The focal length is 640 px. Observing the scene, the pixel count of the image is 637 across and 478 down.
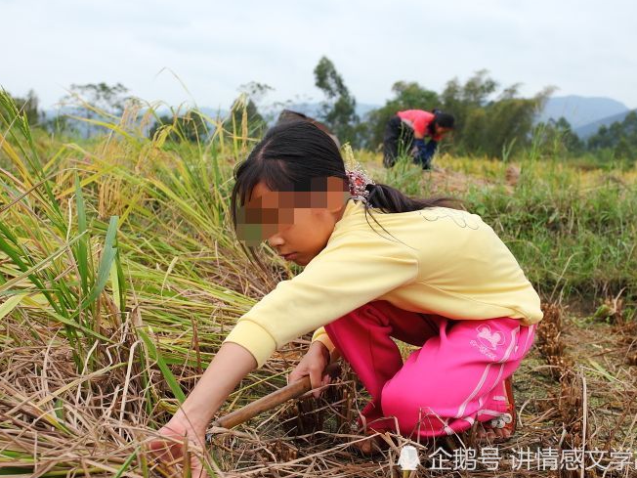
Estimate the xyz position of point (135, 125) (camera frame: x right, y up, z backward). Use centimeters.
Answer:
(-73, 45, -258)

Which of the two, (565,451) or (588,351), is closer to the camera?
(565,451)

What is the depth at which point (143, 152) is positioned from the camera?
253cm

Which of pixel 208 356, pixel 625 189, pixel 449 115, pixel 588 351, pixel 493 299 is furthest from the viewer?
pixel 449 115

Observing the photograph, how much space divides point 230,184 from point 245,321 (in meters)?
1.91

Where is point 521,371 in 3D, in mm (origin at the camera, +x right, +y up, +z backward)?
(679, -445, -2131)

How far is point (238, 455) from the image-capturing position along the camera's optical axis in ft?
4.47

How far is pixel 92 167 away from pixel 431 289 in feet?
4.81

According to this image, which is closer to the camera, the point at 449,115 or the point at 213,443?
the point at 213,443

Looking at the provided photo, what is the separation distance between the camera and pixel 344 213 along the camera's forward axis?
1.39 meters

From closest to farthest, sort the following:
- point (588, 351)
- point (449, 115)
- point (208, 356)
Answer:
point (208, 356) → point (588, 351) → point (449, 115)

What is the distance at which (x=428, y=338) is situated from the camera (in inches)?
64.5

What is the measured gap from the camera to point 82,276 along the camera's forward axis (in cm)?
125

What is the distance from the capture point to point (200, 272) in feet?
7.61

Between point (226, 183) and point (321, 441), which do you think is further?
point (226, 183)

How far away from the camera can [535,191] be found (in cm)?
369

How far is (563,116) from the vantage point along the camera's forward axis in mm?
3882

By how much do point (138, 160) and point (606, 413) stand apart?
1884mm

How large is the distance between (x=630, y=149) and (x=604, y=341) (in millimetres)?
8182

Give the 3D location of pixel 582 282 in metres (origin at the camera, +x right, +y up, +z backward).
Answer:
(1.29, -0.21, -3.10)

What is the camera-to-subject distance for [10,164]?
3.94 metres

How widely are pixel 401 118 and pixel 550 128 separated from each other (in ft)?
6.98

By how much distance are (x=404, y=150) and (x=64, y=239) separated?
3.07 m
